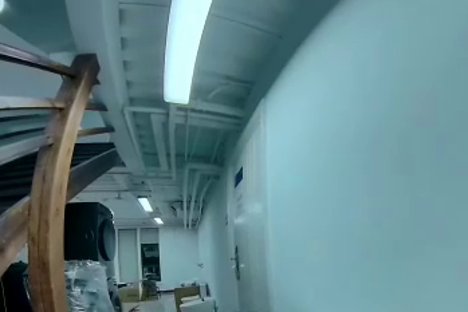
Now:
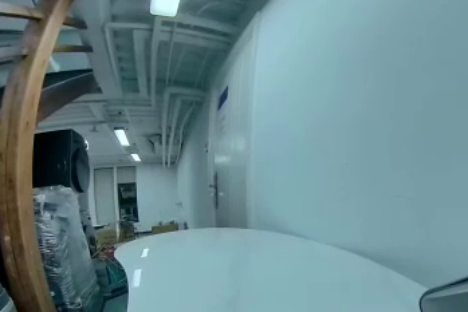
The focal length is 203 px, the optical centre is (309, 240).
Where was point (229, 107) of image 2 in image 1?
[245, 185]
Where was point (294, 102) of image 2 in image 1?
[306, 197]
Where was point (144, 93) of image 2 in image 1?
[164, 167]
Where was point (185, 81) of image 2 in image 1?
[203, 155]
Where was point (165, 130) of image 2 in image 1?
[186, 197]
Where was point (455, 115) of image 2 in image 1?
[455, 230]
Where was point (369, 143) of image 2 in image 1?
[378, 250]
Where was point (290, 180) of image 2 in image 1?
[308, 270]
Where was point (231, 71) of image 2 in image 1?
[244, 152]
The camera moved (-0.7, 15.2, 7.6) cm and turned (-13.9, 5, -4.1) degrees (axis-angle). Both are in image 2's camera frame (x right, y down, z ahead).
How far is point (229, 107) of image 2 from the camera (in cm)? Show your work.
In image 1: (245, 185)
Lens distortion: too large to triangulate
Estimated depth ≈ 126.2 cm
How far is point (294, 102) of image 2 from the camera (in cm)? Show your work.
In image 1: (306, 197)
Lens distortion: too large to triangulate
Estimated depth ≈ 69.3 cm
